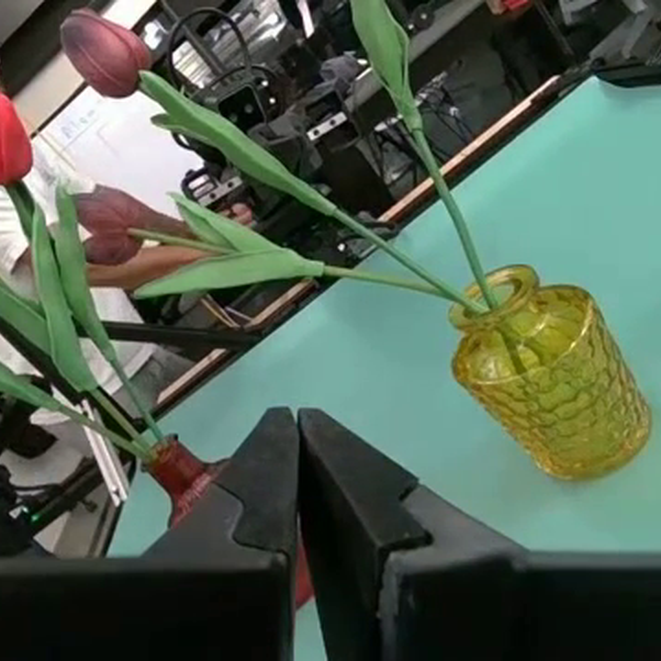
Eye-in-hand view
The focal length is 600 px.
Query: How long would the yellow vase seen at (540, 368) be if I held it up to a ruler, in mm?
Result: 96 millimeters
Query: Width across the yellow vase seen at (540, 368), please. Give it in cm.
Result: 6.4 centimeters
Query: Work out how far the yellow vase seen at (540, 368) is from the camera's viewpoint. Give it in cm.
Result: 25.9 centimeters
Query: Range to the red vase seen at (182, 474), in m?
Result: 0.347 meters
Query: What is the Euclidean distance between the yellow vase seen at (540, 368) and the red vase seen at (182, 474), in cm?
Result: 19.9 centimeters
